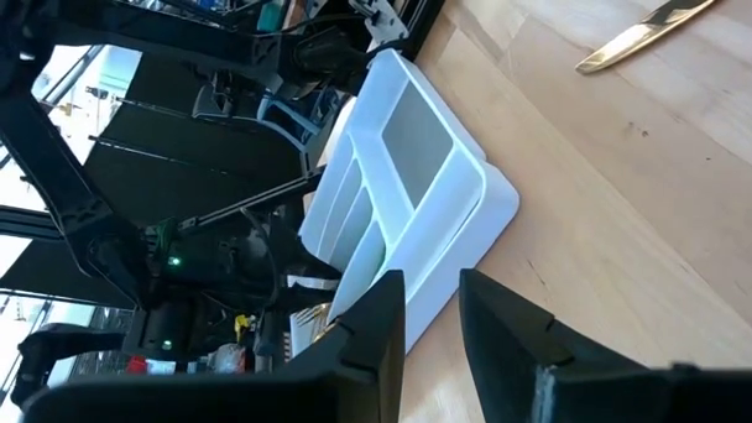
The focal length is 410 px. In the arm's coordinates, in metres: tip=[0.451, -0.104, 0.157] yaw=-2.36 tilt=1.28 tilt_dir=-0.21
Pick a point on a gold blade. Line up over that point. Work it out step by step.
Gold blade: at (672, 20)
Going straight down, the gripper lands at: (731, 358)
Error right in the image ~ 0.047 m (measured parallel to the ground, though from here the point appears left of the landing spot)
Error up in the image ~ 0.173 m
Image right, in the arm's axes = (cos(yaw), sin(yaw)) = (cos(-2.36), sin(-2.36)) = (-0.710, -0.704)
Image up, in the arm's axes = (-sin(yaw), cos(yaw)) = (0.704, -0.710)
Move = error right * image right + error up * image up = 0.047 * (-0.710, -0.704) + 0.173 * (0.704, -0.710) = (0.088, -0.156) m
New position = tip + move = (0.451, -0.104) + (0.088, -0.156) = (0.539, -0.260) m
Length of the move = sqrt(0.088**2 + (-0.156)**2) = 0.179 m
Lined up to begin with (within 0.02 m)? 0.179 >= 0.02, so no
